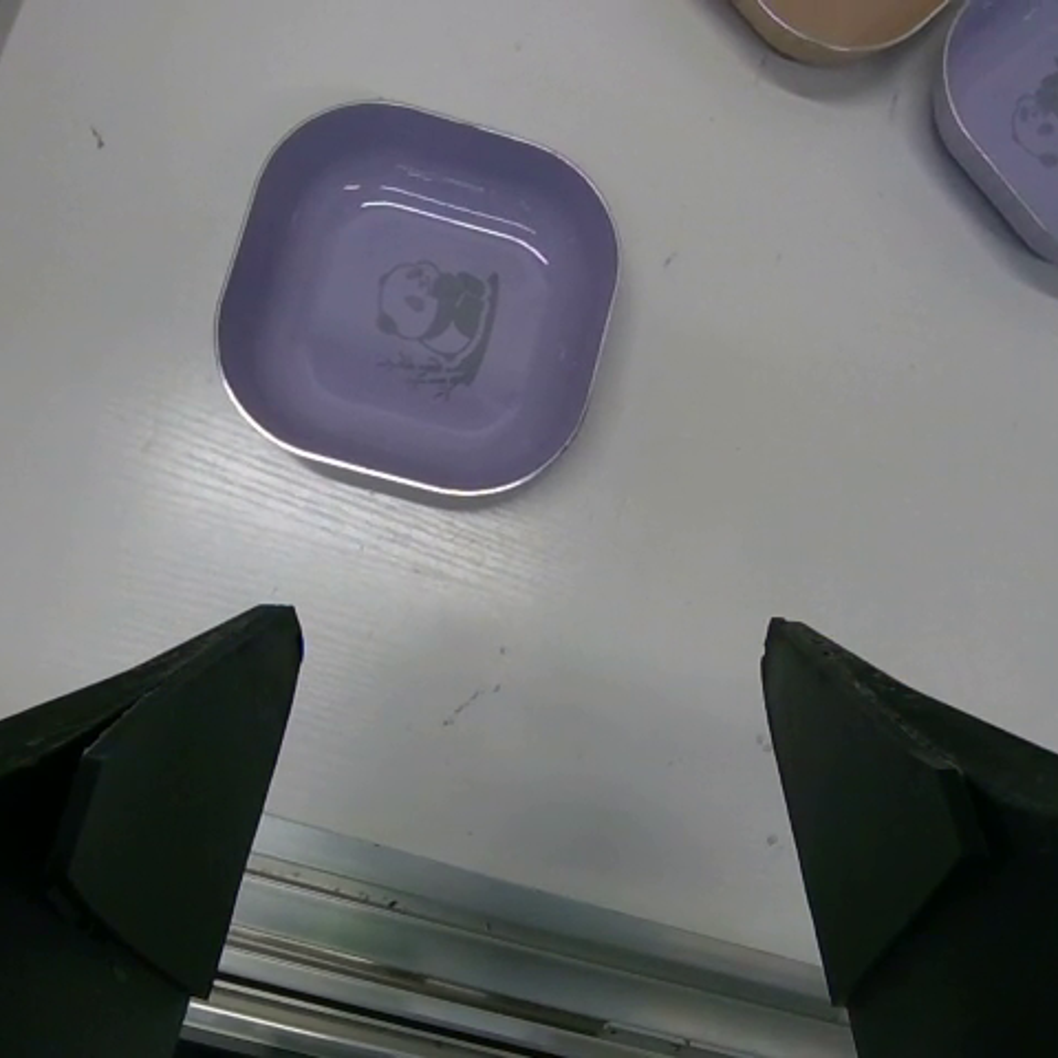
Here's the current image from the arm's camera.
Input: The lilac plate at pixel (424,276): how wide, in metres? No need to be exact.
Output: 0.14
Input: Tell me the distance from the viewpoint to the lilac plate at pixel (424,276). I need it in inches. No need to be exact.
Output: 14
